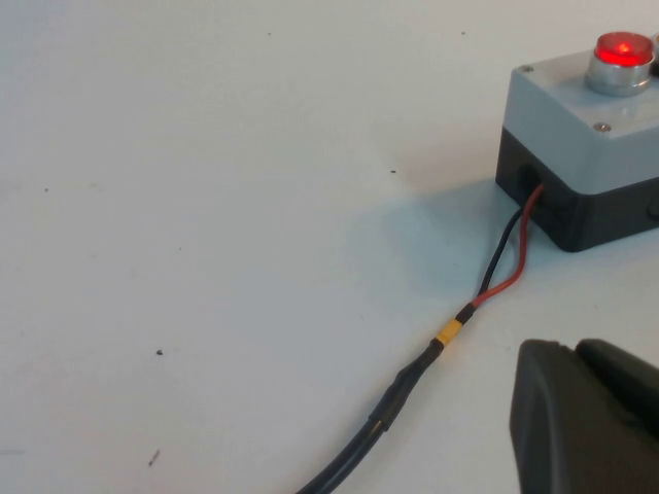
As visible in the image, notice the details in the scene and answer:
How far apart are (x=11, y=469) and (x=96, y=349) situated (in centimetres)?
6.2

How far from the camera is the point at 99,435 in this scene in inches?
10.14

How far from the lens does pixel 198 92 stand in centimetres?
47.2

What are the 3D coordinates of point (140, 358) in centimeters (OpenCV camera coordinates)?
(-8.7, 4.8, 28.5)

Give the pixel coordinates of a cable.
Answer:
[385, 416]

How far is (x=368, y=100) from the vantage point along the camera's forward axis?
17.14 inches

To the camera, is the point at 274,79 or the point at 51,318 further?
the point at 274,79

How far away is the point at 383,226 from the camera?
1.098 feet

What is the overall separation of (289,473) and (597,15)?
0.43 m

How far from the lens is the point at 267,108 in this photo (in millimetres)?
443

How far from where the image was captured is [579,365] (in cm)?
10.3

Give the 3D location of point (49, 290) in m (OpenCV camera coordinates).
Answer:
(-0.146, 0.019, 0.326)

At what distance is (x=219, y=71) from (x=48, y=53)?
17.8 centimetres

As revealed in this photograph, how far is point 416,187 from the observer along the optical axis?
35.6cm

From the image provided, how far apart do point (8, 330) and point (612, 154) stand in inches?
11.39

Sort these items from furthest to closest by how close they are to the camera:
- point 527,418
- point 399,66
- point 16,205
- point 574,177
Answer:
point 399,66
point 16,205
point 574,177
point 527,418

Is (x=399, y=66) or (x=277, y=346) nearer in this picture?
(x=277, y=346)

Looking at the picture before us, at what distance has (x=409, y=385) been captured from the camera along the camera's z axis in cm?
25.4
